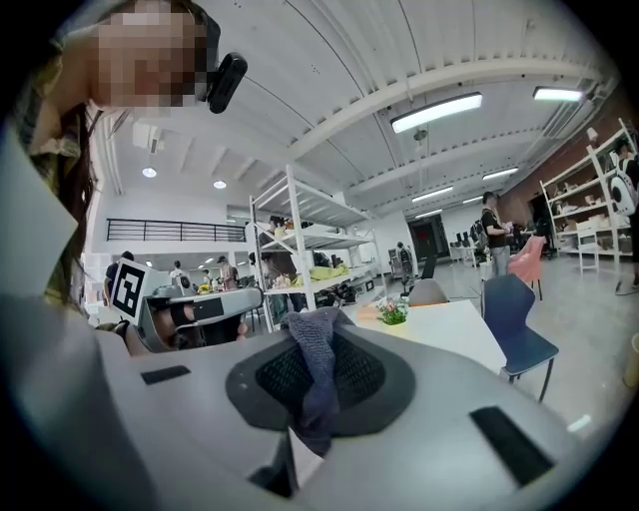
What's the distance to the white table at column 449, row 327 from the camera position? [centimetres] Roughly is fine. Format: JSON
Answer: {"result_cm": 52}
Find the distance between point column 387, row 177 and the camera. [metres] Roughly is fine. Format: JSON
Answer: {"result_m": 2.97}
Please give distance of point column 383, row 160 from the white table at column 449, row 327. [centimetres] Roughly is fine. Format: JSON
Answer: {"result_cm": 301}
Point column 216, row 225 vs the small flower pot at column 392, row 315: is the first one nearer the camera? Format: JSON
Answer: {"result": false}
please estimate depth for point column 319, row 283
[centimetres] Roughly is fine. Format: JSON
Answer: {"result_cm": 116}
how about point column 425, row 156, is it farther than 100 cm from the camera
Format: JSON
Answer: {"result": true}
